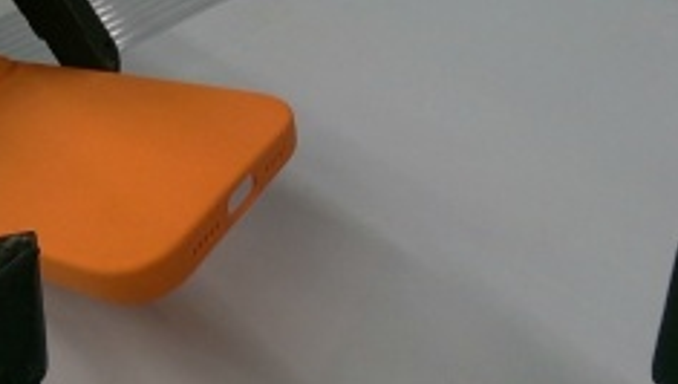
the orange phone case near [90, 168] distance from viewpoint: 6.0 inches.
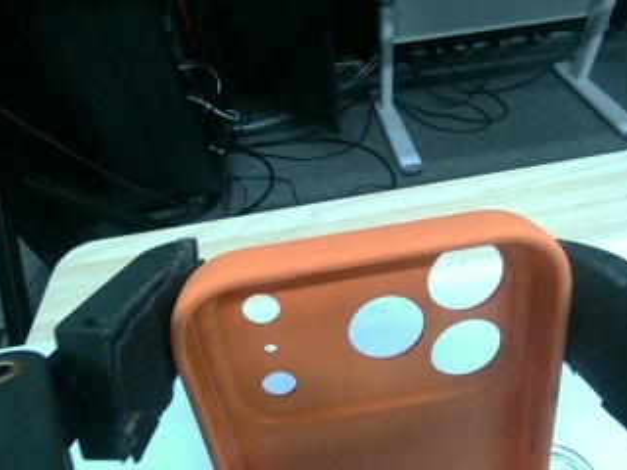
the spot at [606, 187] distance from viewpoint: 12.0 inches.
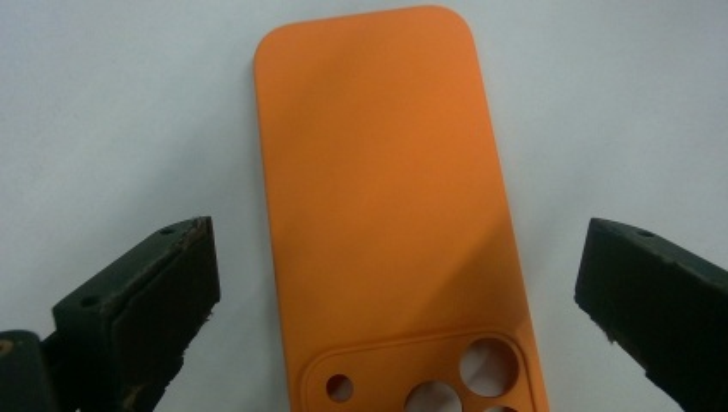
the spot at [119, 282] distance from viewpoint: 2.4 inches.
